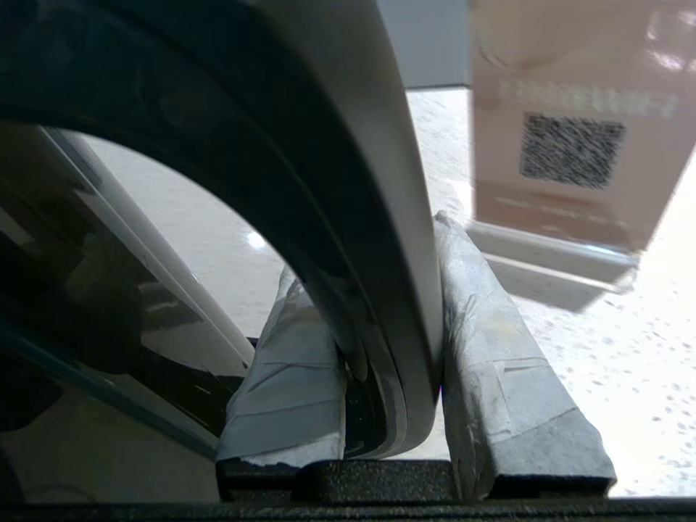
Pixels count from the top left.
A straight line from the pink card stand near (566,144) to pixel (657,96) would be 0.040 m long.
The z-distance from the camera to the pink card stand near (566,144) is 0.217 m.
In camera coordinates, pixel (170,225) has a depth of 0.387 m.
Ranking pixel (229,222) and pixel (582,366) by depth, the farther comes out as pixel (229,222).
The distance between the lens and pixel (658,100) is 0.186 m.
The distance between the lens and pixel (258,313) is 0.314 m.
